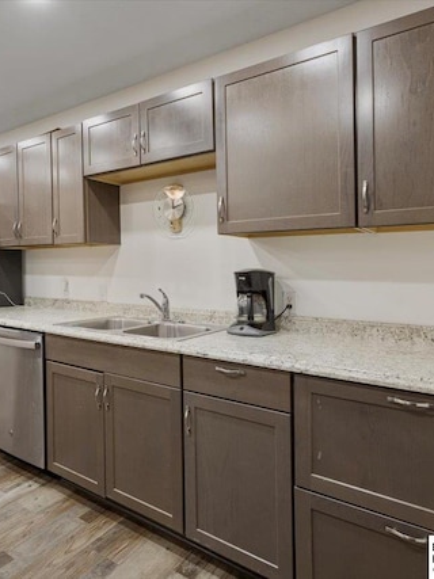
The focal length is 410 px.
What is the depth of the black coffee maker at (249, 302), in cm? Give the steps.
Edge pixels: (252, 269), (252, 335)
Physical size ≈ 33.6 cm
Size in pixels = 335 - 269 = 66 px
Distance from the camera = focal length * physical size / size in pixels = 410 * 33.6 / 66 = 208.7 cm
